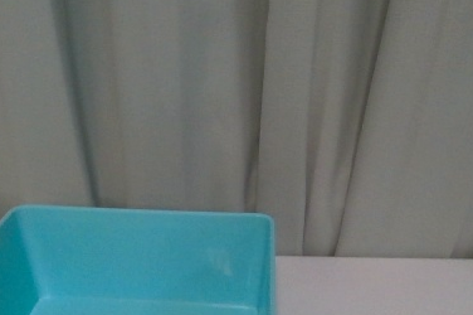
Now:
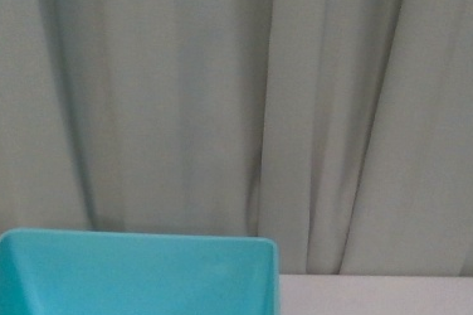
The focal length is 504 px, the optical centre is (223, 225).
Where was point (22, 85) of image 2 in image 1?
[30, 67]
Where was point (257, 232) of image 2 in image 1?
[255, 211]
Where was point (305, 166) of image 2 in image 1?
[300, 148]
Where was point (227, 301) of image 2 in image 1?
[225, 277]
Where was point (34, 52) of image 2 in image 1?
[43, 35]
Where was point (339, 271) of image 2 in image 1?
[334, 253]
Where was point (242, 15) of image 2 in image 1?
[240, 2]
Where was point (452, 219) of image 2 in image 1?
[442, 202]
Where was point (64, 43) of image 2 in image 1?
[72, 28]
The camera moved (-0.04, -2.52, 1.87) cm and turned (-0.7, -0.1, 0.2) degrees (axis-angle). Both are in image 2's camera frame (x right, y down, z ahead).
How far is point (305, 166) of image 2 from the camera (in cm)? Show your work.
In image 1: (300, 148)
Lens distortion: small
Corrected for the turn = (300, 148) rotated by (0.7, 0.1, -0.2) degrees = (301, 141)
Parallax in y = 141 - 166 = -25 px
Pixels from centre = 141 - 225 = -84 px
Depth = (focal length * move down - pixels from centre * move ahead) / parallax = (504 * (-2.52) - (-84) * 1.87) / (-25) = (-1270.08 - (-157.08)) / (-25) = -1113 / (-25) = 44.5 cm
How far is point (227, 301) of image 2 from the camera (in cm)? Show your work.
In image 1: (225, 277)
Lens distortion: small
Corrected for the turn = (225, 277) rotated by (0.7, 0.1, -0.2) degrees = (226, 271)
Parallax in y = 271 - 301 = -30 px
Pixels from centre = 271 - 225 = 46 px
Depth = (focal length * move down - pixels from centre * move ahead) / parallax = (504 * (-2.52) - 46 * 1.87) / (-30) = (-1270.08 - 86.02) / (-30) = -1356.1 / (-30) = 45.2 cm
